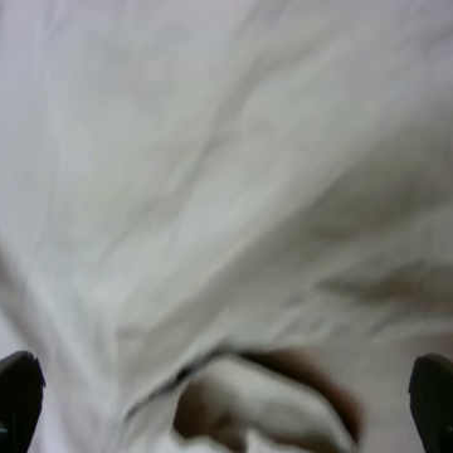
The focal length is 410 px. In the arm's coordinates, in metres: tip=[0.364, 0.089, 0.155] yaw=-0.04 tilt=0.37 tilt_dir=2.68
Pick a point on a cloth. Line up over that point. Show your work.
Cloth: pixel (176, 178)
Going straight down, the gripper lands at: (319, 211)
Offset right in the picture ≈ -0.095 m
Offset up in the picture ≈ 0.015 m
Picture right, in the arm's axes = (cos(yaw), sin(yaw)) = (cos(-0.04), sin(-0.04)) = (0.999, -0.040)
Picture up, in the arm's axes = (-sin(yaw), cos(yaw)) = (0.040, 0.999)
Move = offset right · picture right + offset up · picture up = -0.095 · (0.999, -0.040) + 0.015 · (0.040, 0.999) = (-0.094, 0.019) m
Target = tip + move = (0.364, 0.089) + (-0.094, 0.019) = (0.270, 0.108) m
Distance to move = √((-0.094)² + 0.019²) = 0.096 m
Lined up before moving (within 0.02 m)? 0.096 ≥ 0.02, so no
